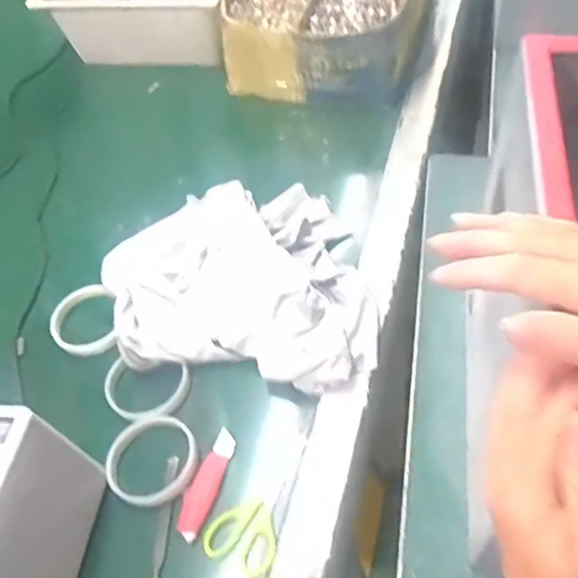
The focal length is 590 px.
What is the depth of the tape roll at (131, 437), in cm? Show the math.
Edges: (105, 462), (198, 461)
True size across the line of sight ~ 9.0 cm
Apparent size = sqrt((198 - 105)**2 + (462 - 461)**2) = 93 px
Distance from the camera = focal length * true size / apparent size = 590 * 9.0 / 93 = 57.1 cm
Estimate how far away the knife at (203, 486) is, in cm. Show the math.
Edges: (227, 428), (183, 537)
True size across the line of sight ~ 11.1 cm
Apparent size = sqrt((227 - 183)**2 + (537 - 428)**2) = 118 px
Distance from the camera = focal length * true size / apparent size = 590 * 11.1 / 118 = 55.5 cm
